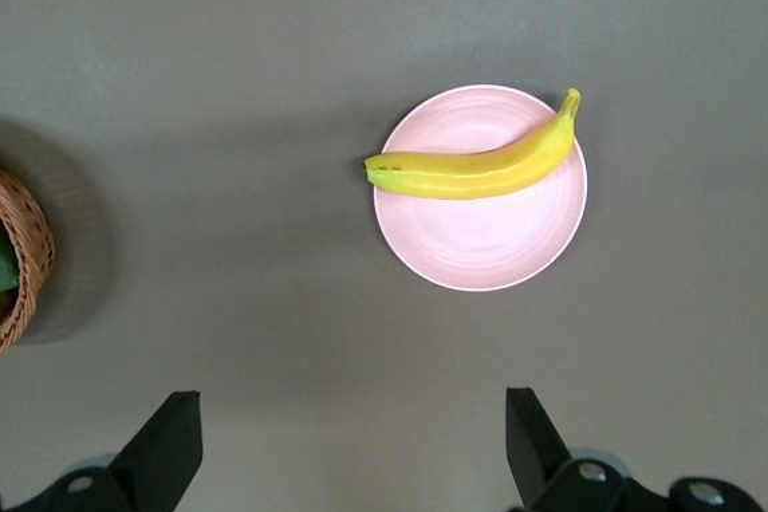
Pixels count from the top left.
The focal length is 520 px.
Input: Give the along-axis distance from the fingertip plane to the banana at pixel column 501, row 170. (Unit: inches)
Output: 11.9 in
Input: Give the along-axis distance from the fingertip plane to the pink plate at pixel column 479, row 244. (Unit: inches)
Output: 13.9 in
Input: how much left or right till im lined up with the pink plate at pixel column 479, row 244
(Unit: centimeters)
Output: right by 10.5 cm
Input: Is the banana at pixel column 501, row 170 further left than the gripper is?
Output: no
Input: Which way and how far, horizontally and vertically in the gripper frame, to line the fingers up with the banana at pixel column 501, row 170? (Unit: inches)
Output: right by 4.5 in / up by 2.3 in
